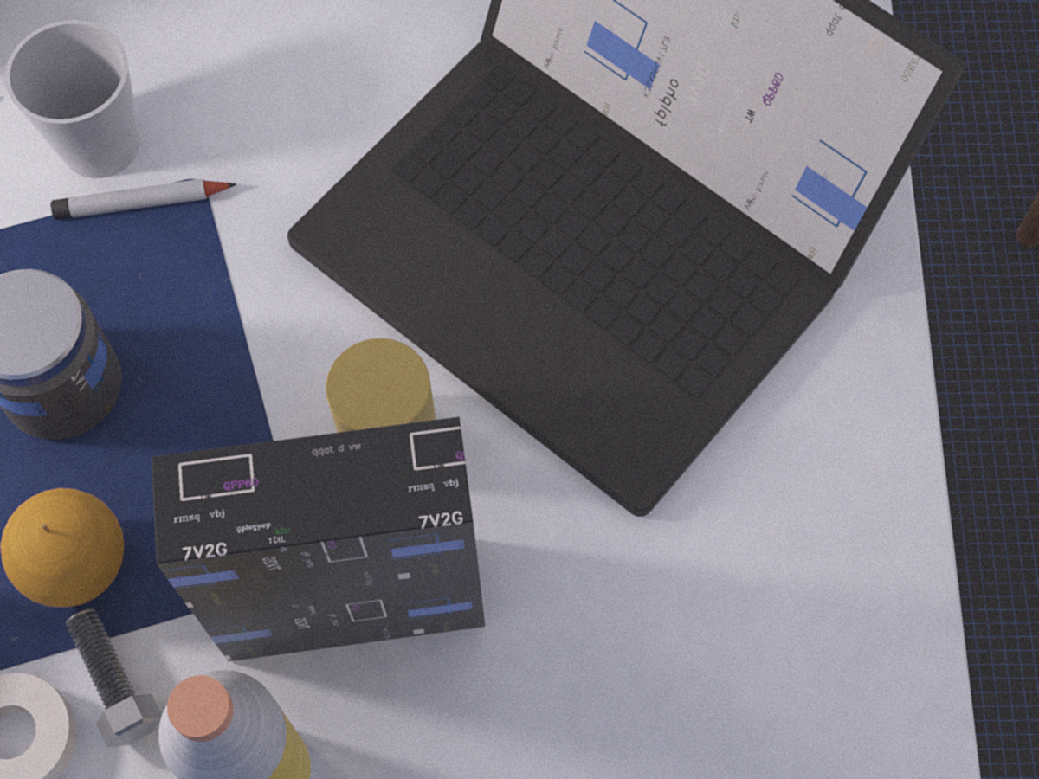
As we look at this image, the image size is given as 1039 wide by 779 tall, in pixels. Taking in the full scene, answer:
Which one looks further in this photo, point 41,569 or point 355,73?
point 355,73

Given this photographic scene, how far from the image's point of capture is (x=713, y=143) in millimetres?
1077

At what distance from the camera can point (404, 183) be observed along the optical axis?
1.113 m

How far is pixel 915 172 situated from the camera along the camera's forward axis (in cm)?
182.1

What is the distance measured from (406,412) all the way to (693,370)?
20.2 cm

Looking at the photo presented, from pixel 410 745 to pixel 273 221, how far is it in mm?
371

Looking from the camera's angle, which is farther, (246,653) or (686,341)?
(686,341)

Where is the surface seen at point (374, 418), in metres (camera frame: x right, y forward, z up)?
(-0.085, 0.964, -0.017)

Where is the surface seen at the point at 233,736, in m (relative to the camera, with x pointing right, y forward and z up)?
(-0.142, 0.811, -0.172)

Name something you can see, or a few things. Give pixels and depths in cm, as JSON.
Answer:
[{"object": "cup", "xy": [74, 87], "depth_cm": 112.3}, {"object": "marker", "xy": [136, 198], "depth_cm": 110.8}]

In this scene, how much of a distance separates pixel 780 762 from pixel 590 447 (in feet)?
0.737

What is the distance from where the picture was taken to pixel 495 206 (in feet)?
3.624

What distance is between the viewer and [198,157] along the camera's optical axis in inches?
44.72

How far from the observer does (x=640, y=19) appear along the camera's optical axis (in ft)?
3.482

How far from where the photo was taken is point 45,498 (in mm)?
975

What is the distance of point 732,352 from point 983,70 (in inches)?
37.99

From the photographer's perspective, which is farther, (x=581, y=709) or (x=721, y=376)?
(x=721, y=376)

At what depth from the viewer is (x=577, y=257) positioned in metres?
1.088
